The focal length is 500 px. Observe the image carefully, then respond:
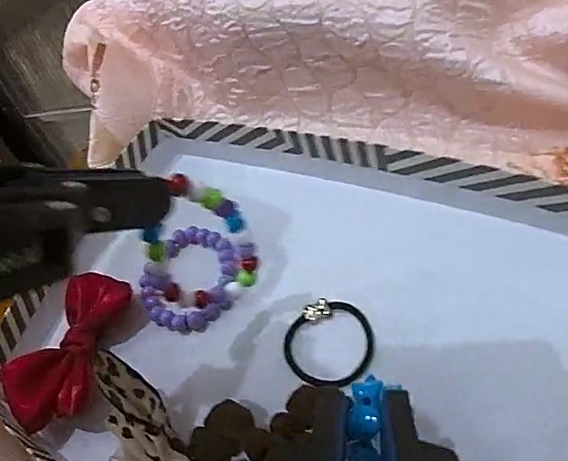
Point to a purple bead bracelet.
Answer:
[190,281]

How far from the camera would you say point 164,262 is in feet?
1.019

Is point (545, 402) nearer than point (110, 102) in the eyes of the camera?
Yes

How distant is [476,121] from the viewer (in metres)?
0.287

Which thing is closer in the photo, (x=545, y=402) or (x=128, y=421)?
(x=545, y=402)

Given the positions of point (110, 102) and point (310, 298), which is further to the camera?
point (110, 102)

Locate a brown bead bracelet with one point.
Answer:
(235, 440)

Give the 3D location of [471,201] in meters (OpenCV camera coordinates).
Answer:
(0.100, -0.017, 0.254)

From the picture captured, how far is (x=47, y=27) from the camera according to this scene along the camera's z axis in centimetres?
89.4

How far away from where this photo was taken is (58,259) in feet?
0.361

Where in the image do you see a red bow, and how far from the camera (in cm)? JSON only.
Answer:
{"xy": [68, 350], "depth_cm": 26.6}

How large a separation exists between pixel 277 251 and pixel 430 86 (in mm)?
133

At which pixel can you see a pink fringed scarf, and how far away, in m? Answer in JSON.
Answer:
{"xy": [540, 5], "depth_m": 0.249}

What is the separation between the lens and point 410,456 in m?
0.083

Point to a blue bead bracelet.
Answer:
(363, 436)

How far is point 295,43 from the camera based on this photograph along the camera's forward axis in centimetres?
30.0

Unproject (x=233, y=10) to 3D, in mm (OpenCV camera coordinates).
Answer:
(-36, -142, 301)

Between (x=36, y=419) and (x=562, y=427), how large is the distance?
26.8 cm

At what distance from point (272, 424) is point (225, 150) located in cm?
19.9

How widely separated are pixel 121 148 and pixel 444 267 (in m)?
0.245

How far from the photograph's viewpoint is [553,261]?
22.5 centimetres

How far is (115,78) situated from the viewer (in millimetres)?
352

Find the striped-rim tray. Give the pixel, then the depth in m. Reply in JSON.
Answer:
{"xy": [459, 184], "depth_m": 0.250}
